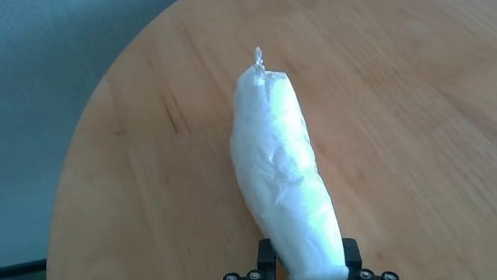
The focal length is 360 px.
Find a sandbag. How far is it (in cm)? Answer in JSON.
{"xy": [280, 173], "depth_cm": 17.2}
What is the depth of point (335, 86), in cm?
27.8
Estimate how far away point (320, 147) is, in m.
0.244
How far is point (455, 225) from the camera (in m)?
0.211
